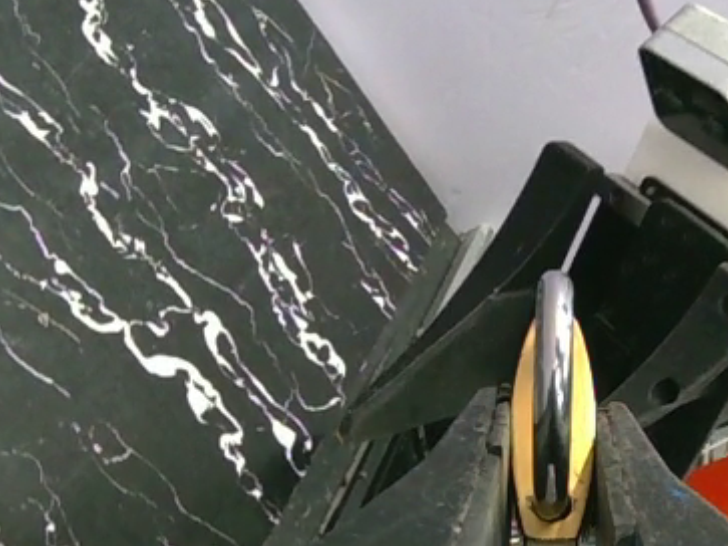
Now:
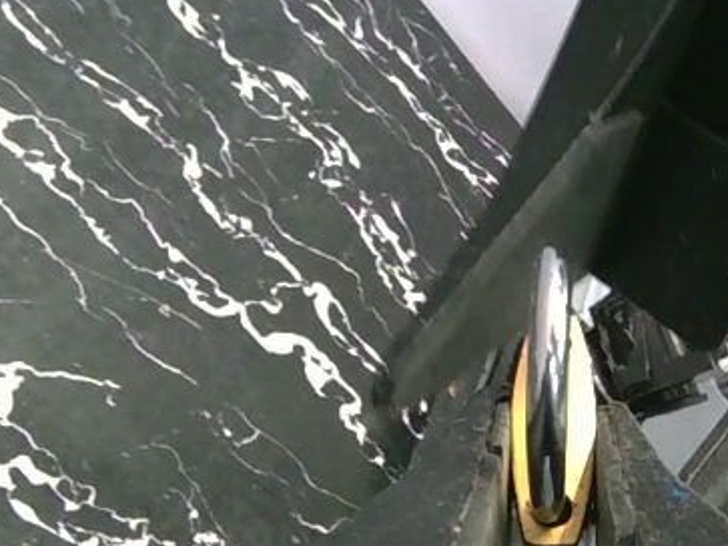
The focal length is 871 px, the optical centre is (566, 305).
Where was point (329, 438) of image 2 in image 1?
[205, 466]
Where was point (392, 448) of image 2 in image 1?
[271, 482]
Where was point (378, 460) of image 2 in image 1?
[255, 493]
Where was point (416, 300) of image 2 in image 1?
[309, 340]
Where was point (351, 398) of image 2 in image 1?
[233, 428]
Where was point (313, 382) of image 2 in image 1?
[194, 408]
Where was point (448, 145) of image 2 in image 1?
[355, 197]
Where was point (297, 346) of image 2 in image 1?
[181, 370]
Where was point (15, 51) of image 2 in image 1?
out of view
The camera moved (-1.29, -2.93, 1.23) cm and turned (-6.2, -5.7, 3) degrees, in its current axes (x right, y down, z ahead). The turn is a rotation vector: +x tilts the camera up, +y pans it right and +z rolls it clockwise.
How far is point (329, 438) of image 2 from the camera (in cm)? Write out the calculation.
Same point in image 1: (205, 466)
Lens distortion: small
Without the rotation = (205, 466) rotated by (6.2, 5.7, -3) degrees = (313, 382)
Disparity in y = 382 - 438 = -56 px
Pixels from centre = 382 - 305 = 77 px
Depth = (focal length * move down - pixels from centre * move ahead) / disparity = (871 * (-2.93) - 77 * 1.23) / (-56) = (-2552.03 - 94.71) / (-56) = -2646.74 / (-56) = 47.3 cm
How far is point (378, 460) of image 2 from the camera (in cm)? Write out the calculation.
Same point in image 1: (255, 493)
Lens distortion: small
Without the rotation = (255, 493) rotated by (6.2, 5.7, -3) degrees = (361, 405)
Disparity in y = 405 - 460 = -55 px
Pixels from centre = 405 - 305 = 100 px
Depth = (focal length * move down - pixels from centre * move ahead) / disparity = (871 * (-2.93) - 100 * 1.23) / (-55) = (-2552.03 - 123) / (-55) = -2675.03 / (-55) = 48.6 cm
